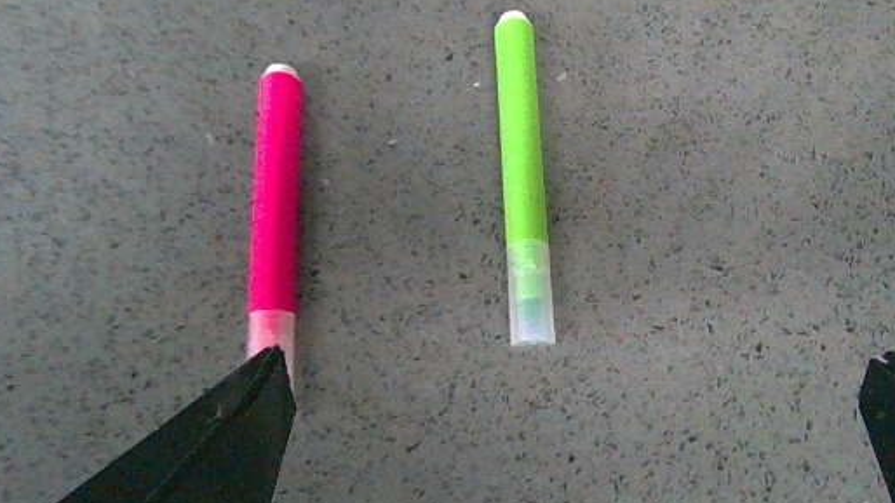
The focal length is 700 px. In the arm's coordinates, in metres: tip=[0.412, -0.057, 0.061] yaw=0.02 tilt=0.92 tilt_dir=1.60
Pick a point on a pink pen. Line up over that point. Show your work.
Pink pen: pixel (282, 89)
Going straight down, the gripper lands at: (533, 444)
Offset right in the image ≈ -0.096 m
Offset up in the image ≈ 0.124 m
Image right, in the arm's axes = (cos(yaw), sin(yaw)) = (cos(0.02), sin(0.02)) = (1.000, 0.020)
Image up, in the arm's axes = (-sin(yaw), cos(yaw)) = (-0.020, 1.000)
Move = offset right · image right + offset up · image up = -0.096 · (1.000, 0.020) + 0.124 · (-0.020, 1.000) = (-0.098, 0.122) m
Target = tip + move = (0.412, -0.057) + (-0.098, 0.122) = (0.314, 0.065) m
Distance to move = √((-0.098)² + 0.122²) = 0.156 m
Already lined up (within 0.02 m)? 0.156 ≥ 0.02, so no
